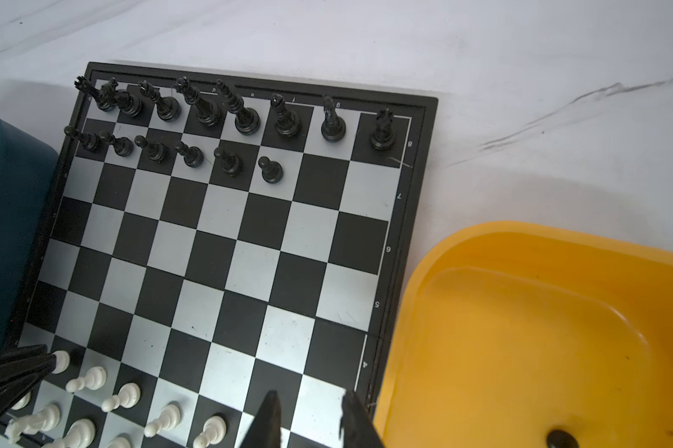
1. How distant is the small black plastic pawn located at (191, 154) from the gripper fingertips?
7.7 inches
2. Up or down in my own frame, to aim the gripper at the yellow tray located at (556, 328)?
down
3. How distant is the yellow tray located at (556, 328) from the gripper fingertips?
7.2 inches
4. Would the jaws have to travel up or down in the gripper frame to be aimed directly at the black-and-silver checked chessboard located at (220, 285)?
down
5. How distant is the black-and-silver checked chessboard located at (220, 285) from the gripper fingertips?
5.5 inches
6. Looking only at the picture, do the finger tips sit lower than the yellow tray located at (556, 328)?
yes
